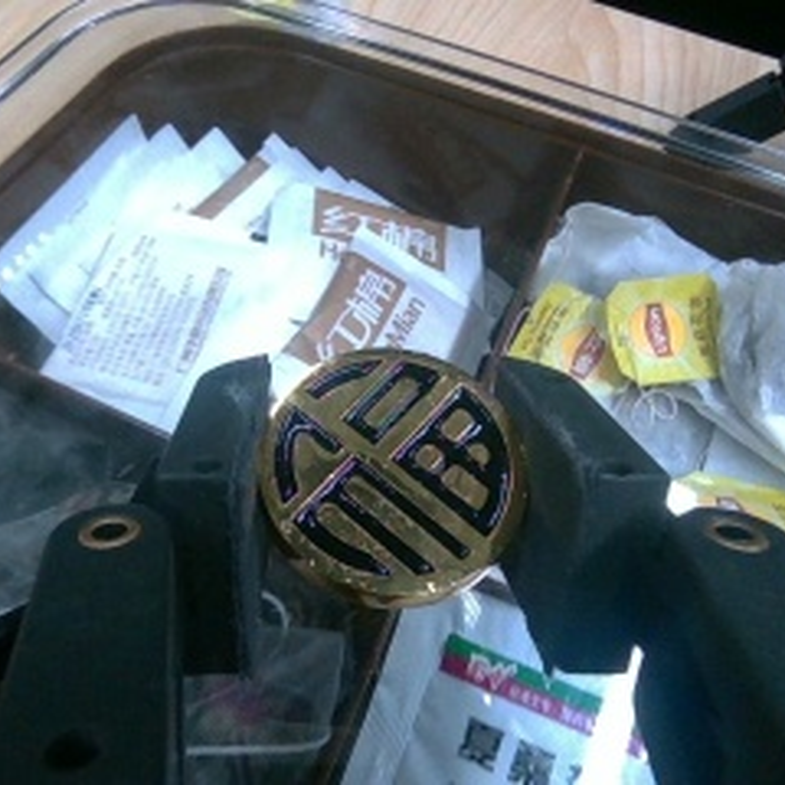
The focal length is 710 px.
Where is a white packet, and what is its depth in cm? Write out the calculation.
Location: (322, 217)
Endpoints: (272, 207), (482, 268)
Size in the image = sqrt((482 - 272)**2 + (268 - 207)**2) = 219 px
Physical size ~ 6.8 cm
Depth = focal length * physical size / size in the image = 710 * 6.8 / 219 = 22.0 cm
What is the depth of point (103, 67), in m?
0.195
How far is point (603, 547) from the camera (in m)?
0.070
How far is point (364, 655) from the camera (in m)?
0.127
